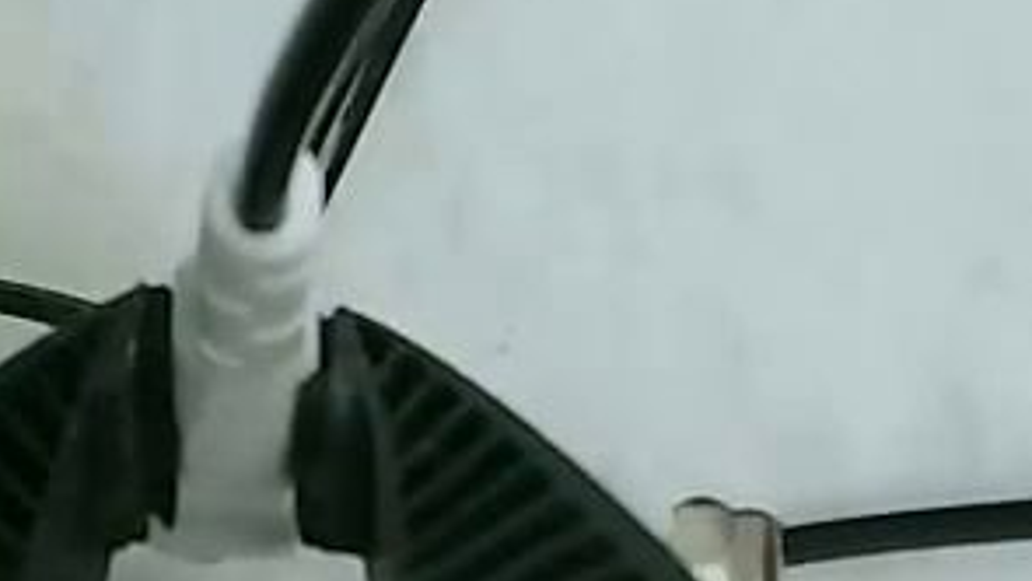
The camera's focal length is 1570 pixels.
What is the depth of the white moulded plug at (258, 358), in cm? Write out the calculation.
Actual size ≈ 1.2 cm
Edges: (174, 351), (314, 363)
Size in pixels = √((314 − 174)² + (363 − 351)²) = 141 px
Depth = focal length × actual size / size in pixels = 1570 × 1.2 / 141 = 13.4 cm
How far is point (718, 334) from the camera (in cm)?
18.1
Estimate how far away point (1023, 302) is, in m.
0.174
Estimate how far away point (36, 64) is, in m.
0.213
